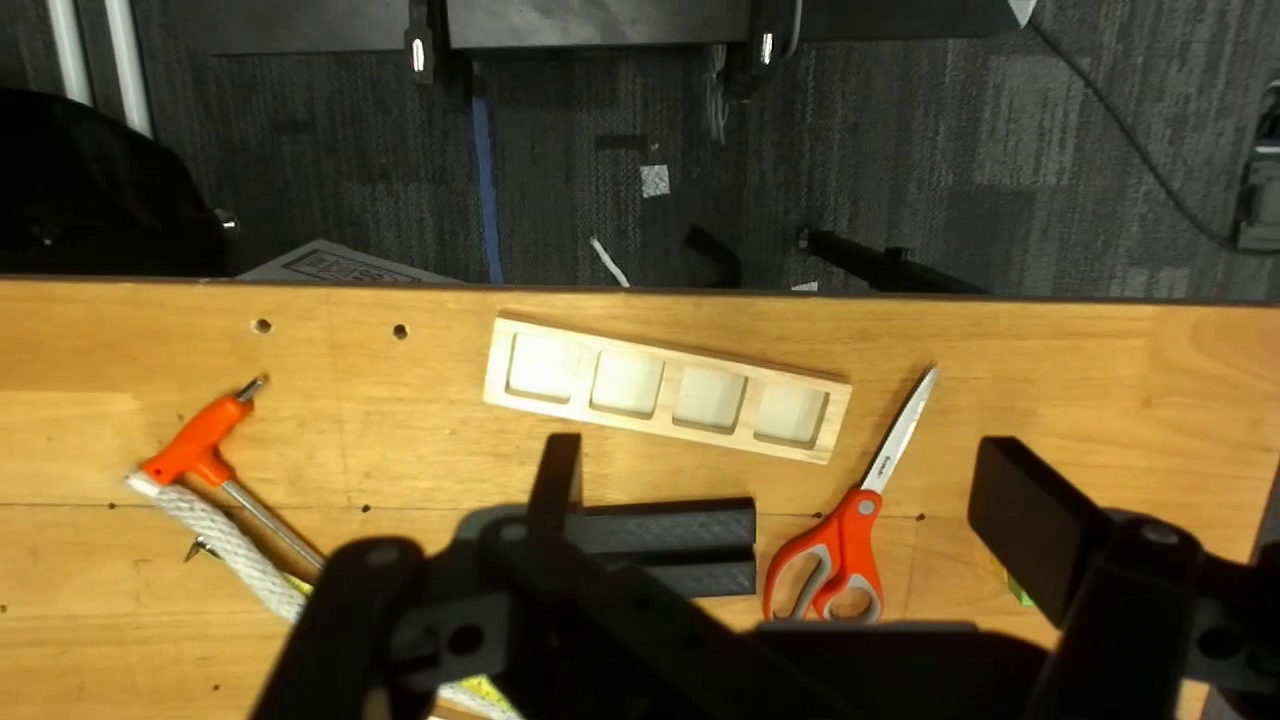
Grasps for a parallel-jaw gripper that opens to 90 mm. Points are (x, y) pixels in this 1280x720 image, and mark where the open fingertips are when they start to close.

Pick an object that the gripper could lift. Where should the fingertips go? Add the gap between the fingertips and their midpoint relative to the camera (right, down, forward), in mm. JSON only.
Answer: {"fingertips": [[656, 445], [681, 329]], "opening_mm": 76, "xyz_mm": [16, 15, 448]}

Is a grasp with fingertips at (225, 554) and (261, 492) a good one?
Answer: Yes

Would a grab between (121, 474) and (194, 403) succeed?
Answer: No

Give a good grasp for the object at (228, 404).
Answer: [[208, 564], [275, 482]]

